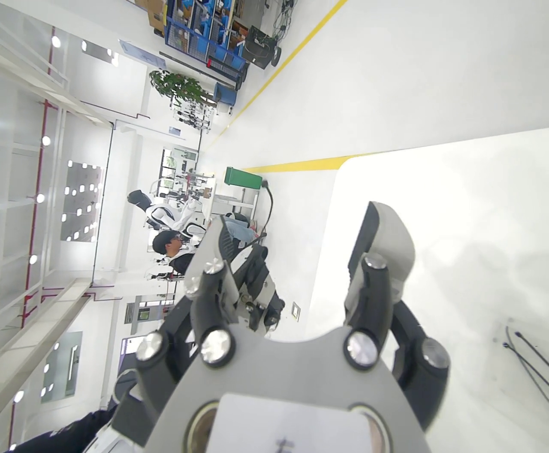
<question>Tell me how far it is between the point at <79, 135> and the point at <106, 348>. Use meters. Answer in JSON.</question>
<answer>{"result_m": 5.42}</answer>
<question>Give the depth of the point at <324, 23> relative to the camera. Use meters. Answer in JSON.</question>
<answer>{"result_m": 1.95}</answer>
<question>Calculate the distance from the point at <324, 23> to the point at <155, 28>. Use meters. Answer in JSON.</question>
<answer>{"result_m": 3.48}</answer>
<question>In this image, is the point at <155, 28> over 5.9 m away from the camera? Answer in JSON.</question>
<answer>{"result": false}</answer>
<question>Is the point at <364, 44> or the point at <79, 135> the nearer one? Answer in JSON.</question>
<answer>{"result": "point at <364, 44>"}</answer>
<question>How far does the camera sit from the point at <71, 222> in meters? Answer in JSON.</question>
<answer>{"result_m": 4.79}</answer>
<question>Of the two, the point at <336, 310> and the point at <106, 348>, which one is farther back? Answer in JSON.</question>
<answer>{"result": "point at <106, 348>"}</answer>
